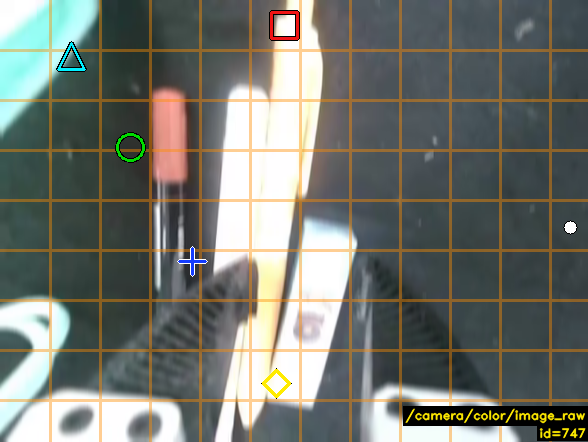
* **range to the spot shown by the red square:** 11.4 centimeters
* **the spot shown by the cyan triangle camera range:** 12.1 centimeters
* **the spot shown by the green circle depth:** 12.9 centimeters
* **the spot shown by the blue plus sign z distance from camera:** 13.9 centimeters
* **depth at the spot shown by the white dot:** 13.4 centimeters
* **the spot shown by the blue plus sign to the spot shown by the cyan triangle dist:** 7.1 centimeters
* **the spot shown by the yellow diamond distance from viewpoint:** 13.7 centimeters
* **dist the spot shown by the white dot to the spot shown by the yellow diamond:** 10.8 centimeters
